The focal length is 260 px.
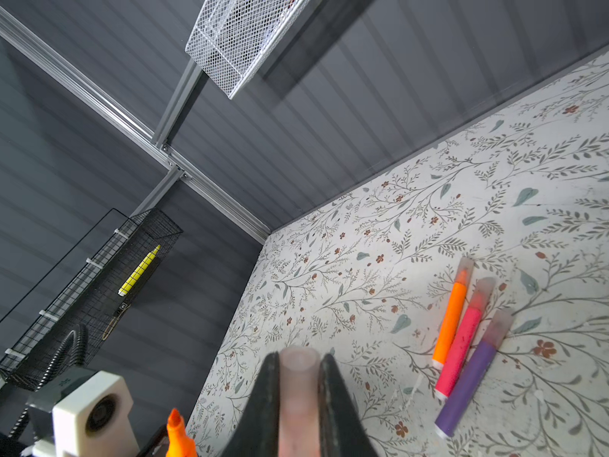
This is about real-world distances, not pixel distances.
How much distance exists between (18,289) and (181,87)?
0.55 m

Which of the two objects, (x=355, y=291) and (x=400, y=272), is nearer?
(x=400, y=272)

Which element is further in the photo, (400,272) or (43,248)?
(43,248)

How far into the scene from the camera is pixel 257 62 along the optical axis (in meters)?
0.42

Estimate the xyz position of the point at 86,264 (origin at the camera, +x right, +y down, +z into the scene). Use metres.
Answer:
(-0.521, 0.079, 0.606)

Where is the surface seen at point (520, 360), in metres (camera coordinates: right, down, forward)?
(0.207, 0.118, 0.250)

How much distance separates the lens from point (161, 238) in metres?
0.73

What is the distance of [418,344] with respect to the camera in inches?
12.94

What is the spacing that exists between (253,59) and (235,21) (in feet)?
0.22

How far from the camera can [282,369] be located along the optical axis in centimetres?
8.0

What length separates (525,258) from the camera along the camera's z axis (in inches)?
11.63

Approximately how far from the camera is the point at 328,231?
0.65 m

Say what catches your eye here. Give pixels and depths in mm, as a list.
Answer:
- translucent pen cap (299, 385): 76 mm

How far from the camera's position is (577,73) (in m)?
0.38

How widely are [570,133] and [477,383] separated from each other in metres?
0.33

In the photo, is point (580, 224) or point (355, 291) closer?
point (580, 224)

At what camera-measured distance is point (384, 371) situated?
34.0cm

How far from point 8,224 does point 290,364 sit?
2.613 ft
